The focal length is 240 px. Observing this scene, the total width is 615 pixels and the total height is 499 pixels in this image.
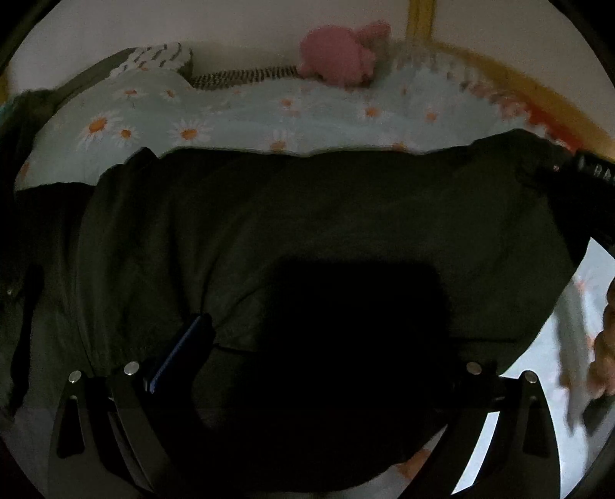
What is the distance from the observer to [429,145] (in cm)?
25.6

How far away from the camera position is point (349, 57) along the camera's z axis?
0.388 m

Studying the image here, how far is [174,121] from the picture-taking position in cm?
25.9

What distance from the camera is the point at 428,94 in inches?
13.66

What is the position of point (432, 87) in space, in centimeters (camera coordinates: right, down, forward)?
(26.7, -35.0, 34.1)

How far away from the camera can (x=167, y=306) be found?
0.409 ft

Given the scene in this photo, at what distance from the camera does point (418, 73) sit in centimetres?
35.3

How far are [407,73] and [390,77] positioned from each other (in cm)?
4.8

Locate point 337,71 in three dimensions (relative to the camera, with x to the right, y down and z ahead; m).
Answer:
(0.078, -0.431, 0.421)

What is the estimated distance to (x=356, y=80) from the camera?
42.0cm

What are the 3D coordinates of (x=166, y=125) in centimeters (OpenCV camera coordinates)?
(-18.9, -17.8, 24.6)

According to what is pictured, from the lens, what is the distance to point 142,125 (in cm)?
22.2

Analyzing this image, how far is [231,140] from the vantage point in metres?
0.250
